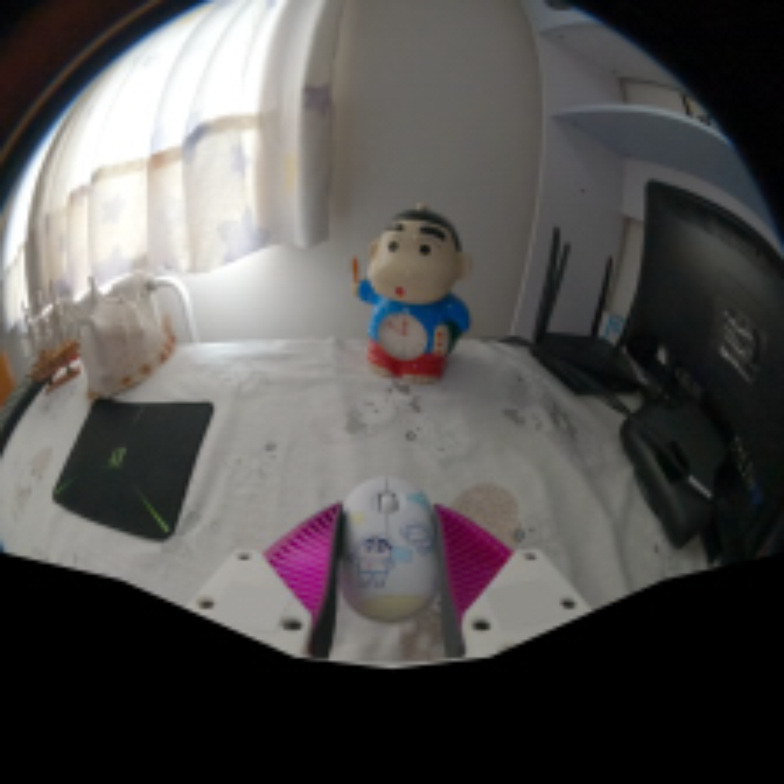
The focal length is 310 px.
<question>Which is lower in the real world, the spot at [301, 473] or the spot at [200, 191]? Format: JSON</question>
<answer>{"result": "spot at [301, 473]"}</answer>
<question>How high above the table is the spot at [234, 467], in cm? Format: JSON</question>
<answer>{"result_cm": 0.0}</answer>
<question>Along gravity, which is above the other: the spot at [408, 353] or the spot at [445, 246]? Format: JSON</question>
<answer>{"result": "spot at [445, 246]"}</answer>
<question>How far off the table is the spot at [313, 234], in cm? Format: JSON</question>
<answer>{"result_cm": 15.2}</answer>
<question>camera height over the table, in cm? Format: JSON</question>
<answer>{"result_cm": 24.3}</answer>
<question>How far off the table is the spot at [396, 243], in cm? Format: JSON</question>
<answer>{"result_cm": 18.1}</answer>
